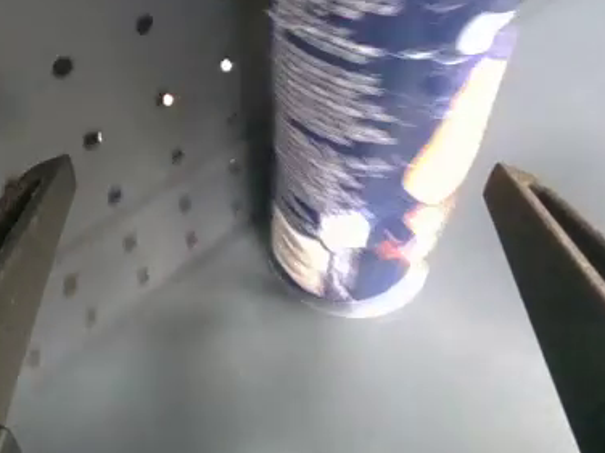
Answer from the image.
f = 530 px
Which one's nearer, the pale plastic lid seen at (378, 301) or point (144, 23)? Point (144, 23).
How far is point (209, 262) from where the picture was taken in mm? Don't use digits. Two hundred nineteen millimetres.
Seen from the camera, which is farther off, point (290, 236) or point (341, 142)? Point (290, 236).
What's the distance from my viewpoint to point (111, 156) in mm? Don't use digits. One hundred fifty millimetres.
Distance of point (367, 222) from the lens in mm? Don't use digits. One hundred seventy-three millimetres.
distance camera point (139, 397)
Give it in mm. Don't use digits. One hundred eighty-four millimetres.
